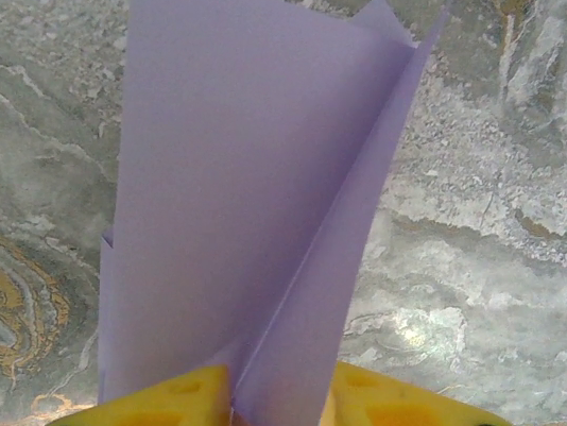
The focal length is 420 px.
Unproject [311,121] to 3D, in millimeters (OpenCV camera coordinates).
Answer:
(7, -23, 106)

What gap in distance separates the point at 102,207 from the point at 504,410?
149 mm

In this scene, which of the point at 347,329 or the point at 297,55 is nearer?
the point at 297,55

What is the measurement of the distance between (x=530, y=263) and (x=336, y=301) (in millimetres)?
82

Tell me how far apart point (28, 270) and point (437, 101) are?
0.119 metres

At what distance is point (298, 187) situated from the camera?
10.8cm

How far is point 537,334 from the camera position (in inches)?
5.59

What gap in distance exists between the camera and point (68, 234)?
4.05 inches

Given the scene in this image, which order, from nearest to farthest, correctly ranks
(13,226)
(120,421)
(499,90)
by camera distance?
(120,421), (13,226), (499,90)

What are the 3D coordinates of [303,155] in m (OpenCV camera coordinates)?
(0.005, -0.015, 0.107)

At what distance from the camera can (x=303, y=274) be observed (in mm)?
106

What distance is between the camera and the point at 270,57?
0.102 meters

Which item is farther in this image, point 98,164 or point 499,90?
point 499,90

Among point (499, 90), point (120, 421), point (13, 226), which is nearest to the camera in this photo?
point (120, 421)

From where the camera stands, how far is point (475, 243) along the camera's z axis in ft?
0.426

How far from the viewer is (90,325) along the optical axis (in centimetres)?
10.8

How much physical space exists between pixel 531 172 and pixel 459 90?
3.6 centimetres

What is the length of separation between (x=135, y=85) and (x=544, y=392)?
16.7cm

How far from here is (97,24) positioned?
0.097 metres

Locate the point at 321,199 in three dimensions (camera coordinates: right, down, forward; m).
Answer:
(0.010, -0.004, 0.109)

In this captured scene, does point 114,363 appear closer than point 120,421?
No

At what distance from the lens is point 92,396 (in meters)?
0.111

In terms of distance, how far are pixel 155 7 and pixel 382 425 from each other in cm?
10.1
